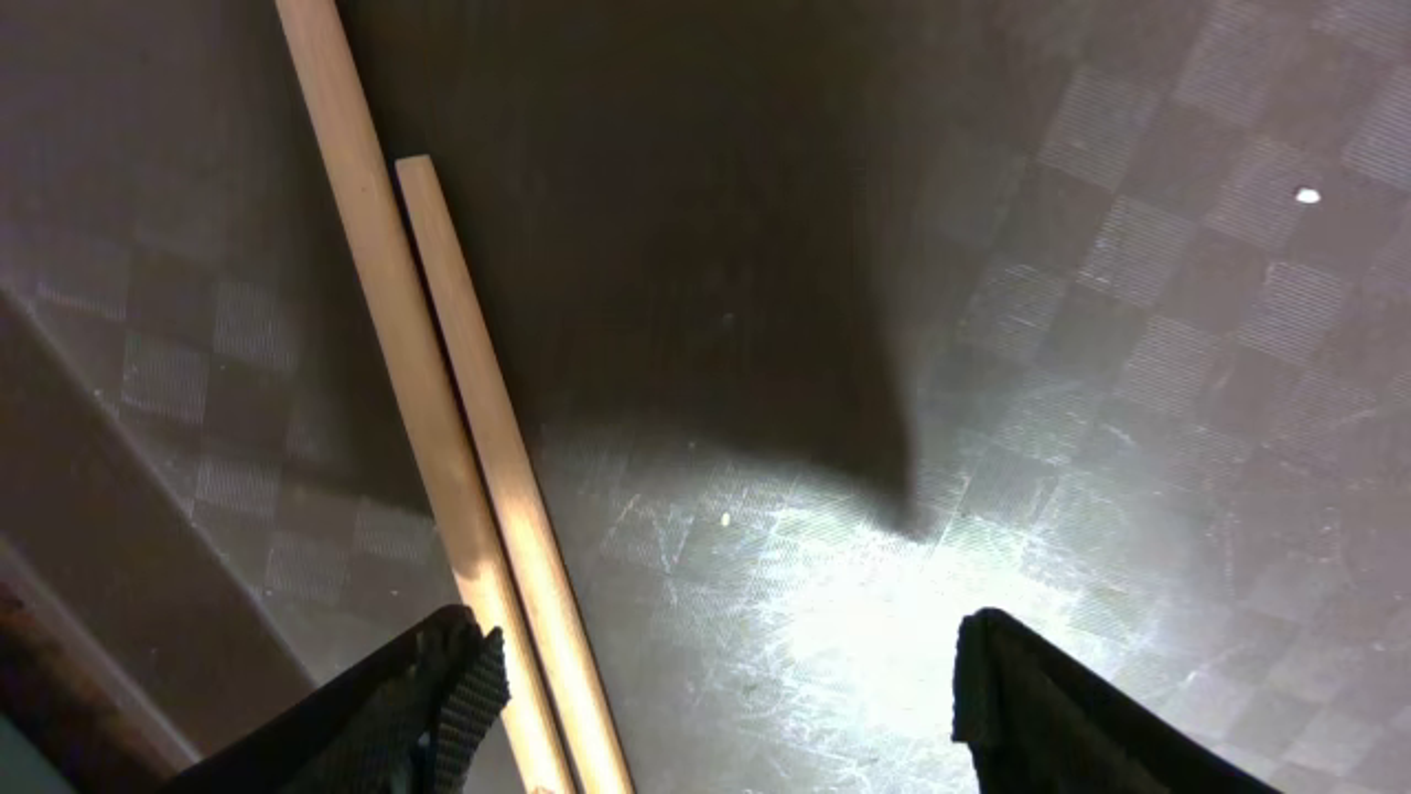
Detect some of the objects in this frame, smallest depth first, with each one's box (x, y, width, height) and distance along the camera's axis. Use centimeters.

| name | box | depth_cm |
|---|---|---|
| wooden stick | [276, 0, 297, 794] | 9.0 |
| wooden stick | [395, 157, 238, 637] | 11.1 |

